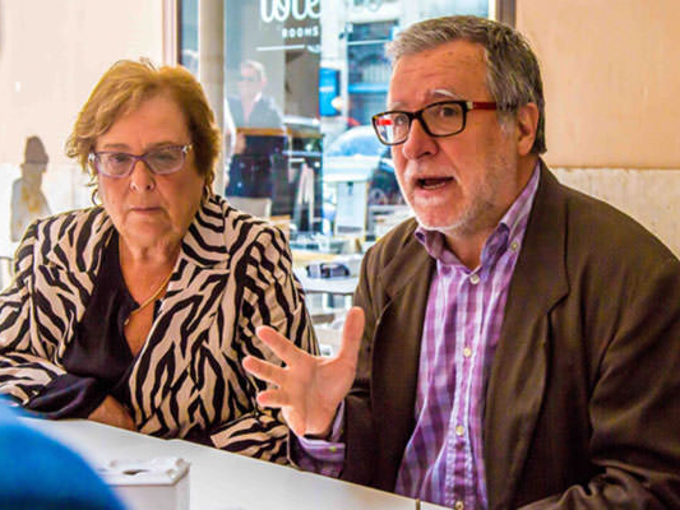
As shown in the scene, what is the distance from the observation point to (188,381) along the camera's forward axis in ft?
6.97

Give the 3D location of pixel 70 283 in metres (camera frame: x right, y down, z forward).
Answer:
(-0.70, 0.07, 2.27)

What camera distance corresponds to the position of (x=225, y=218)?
2341 millimetres

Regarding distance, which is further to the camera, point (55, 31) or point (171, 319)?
point (55, 31)

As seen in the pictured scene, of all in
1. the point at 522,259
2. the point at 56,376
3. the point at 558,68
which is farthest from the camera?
the point at 558,68

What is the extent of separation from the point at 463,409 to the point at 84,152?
121cm

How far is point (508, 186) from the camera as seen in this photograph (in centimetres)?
191

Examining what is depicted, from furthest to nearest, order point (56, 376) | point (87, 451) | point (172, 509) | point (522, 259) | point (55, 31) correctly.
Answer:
point (55, 31) → point (56, 376) → point (522, 259) → point (172, 509) → point (87, 451)

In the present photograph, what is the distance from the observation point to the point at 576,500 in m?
1.53

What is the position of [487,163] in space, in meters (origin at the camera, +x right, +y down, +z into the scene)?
(0.31, -0.19, 1.91)

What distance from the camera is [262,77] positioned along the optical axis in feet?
20.4

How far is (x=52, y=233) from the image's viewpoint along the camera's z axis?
2.36 m

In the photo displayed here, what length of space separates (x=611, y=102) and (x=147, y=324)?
2691 millimetres

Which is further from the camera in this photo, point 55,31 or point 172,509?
point 55,31

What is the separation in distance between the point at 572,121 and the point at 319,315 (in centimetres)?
187

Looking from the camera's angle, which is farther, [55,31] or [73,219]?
[55,31]

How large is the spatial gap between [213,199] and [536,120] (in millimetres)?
893

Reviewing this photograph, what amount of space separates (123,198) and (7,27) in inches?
80.8

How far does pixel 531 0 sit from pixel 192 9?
112 inches

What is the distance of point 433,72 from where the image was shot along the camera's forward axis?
194 cm

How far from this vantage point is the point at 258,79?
20.5ft

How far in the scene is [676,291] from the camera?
1633mm

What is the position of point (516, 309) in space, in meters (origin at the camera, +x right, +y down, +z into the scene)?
(0.34, 0.11, 1.75)
